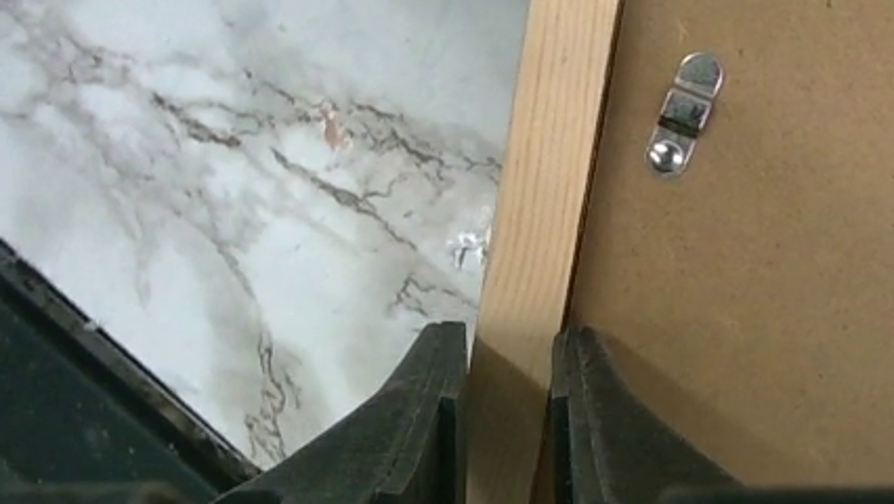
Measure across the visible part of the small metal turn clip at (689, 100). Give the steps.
True size ≈ 2.3 cm
Edges: (662, 174), (708, 52)
Apparent size = √((708 - 662)² + (174 - 52)²) = 130 px
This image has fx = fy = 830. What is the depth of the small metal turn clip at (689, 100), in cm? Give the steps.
Depth = focal length × true size / apparent size = 830 × 2.3 / 130 = 14.7 cm
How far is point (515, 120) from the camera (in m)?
0.138
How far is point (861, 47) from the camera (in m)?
0.142
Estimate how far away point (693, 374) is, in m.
0.151
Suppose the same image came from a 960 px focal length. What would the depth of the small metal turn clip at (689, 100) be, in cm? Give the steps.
Depth = focal length × true size / apparent size = 960 × 2.3 / 130 = 17.0 cm
